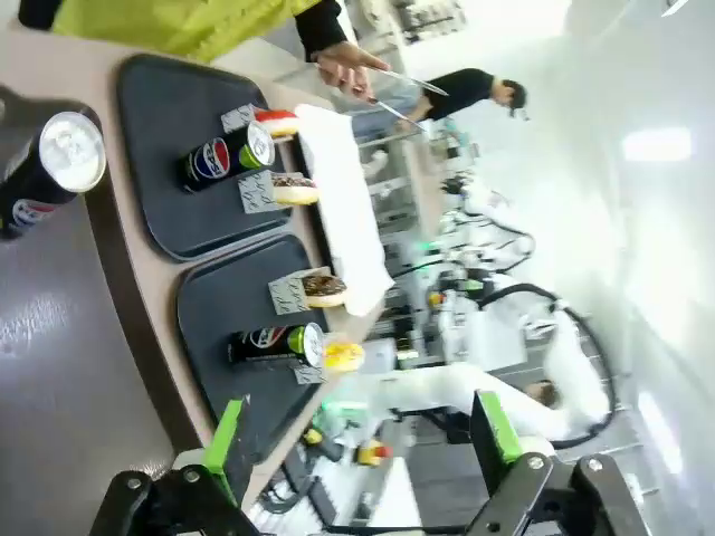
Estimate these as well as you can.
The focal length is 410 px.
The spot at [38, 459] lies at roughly 0.22 m from the camera.
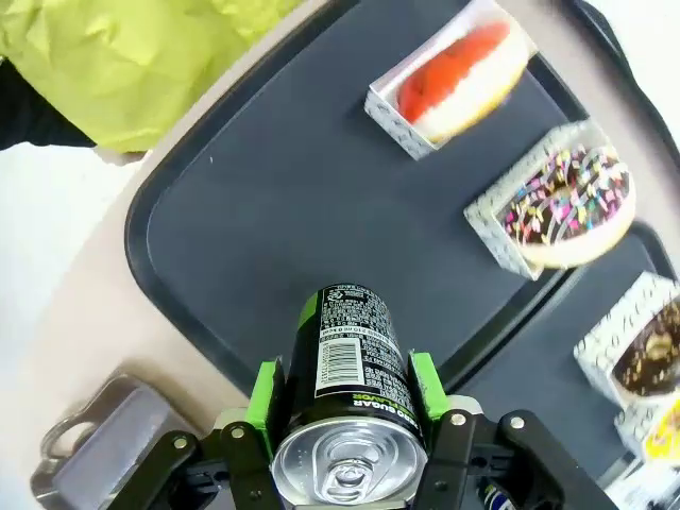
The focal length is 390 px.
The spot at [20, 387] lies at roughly 0.29 m from the camera.
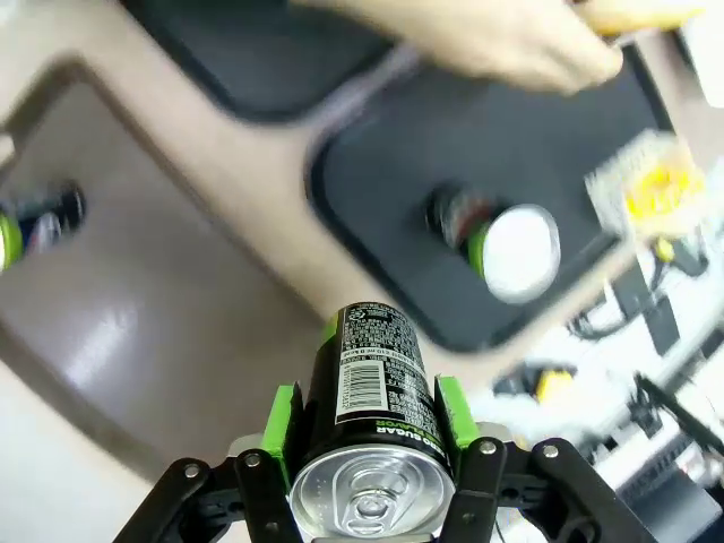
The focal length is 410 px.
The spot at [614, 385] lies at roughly 0.67 m from the camera.
